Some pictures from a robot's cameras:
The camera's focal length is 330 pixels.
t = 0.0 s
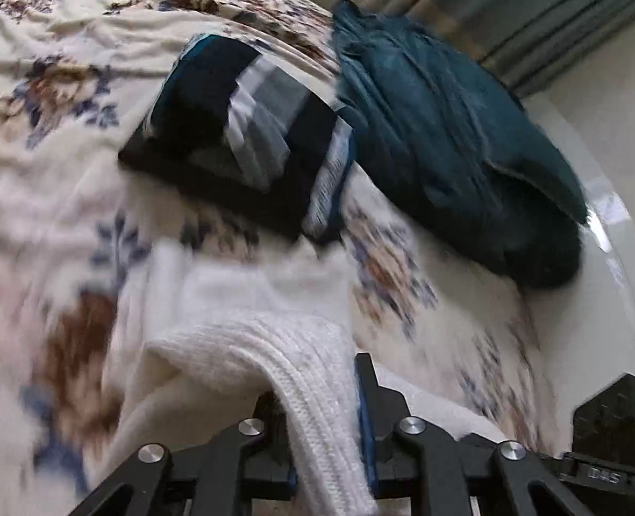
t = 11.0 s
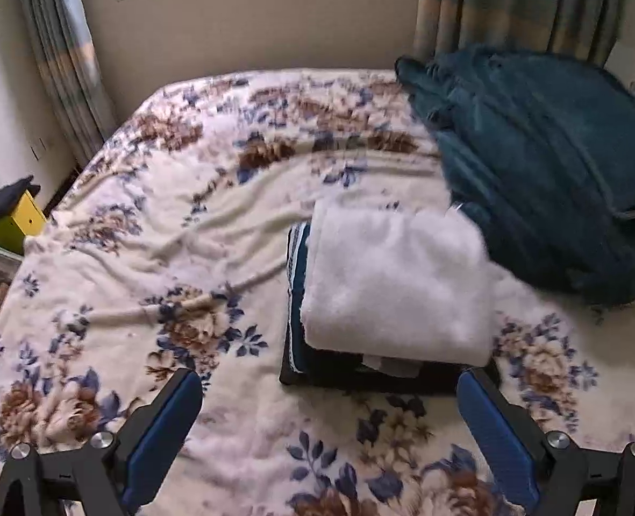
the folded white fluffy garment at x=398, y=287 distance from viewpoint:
337 millimetres
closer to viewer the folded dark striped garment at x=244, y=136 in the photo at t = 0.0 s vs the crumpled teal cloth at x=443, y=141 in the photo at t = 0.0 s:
the folded dark striped garment
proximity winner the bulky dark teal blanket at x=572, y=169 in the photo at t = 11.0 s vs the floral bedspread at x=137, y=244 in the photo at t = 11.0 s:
the bulky dark teal blanket
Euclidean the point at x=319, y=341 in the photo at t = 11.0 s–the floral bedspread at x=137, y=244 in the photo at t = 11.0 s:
411 millimetres
